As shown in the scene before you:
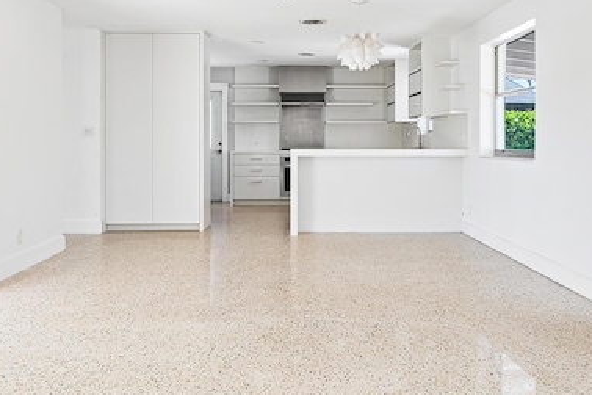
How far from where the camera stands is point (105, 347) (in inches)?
119

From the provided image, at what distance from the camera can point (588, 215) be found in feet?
12.7

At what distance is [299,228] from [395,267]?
7.11ft

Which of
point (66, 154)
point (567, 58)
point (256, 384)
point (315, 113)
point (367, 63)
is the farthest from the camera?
point (315, 113)

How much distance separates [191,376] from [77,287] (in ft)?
6.66

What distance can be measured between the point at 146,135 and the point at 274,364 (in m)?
4.72

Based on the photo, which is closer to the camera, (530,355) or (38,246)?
(530,355)

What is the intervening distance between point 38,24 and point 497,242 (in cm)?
477

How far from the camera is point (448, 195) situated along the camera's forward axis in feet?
22.5

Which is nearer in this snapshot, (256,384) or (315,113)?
(256,384)

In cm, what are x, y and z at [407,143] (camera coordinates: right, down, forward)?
(192, -93, 976)

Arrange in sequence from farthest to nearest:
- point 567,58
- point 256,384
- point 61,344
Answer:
1. point 567,58
2. point 61,344
3. point 256,384

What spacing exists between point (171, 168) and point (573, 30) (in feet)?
15.2

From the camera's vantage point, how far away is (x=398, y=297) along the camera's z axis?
396cm

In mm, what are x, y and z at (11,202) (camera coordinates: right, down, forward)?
(-2298, 37, 4724)

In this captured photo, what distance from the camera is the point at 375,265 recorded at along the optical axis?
4984mm

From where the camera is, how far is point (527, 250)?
4.93 m

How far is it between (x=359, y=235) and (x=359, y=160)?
36.1 inches

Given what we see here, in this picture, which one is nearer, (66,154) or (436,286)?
(436,286)

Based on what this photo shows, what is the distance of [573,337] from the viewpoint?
311cm

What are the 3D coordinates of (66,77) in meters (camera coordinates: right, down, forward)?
(-2.69, -1.41, 6.72)

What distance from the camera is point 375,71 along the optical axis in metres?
10.1

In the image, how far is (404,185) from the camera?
6822 millimetres
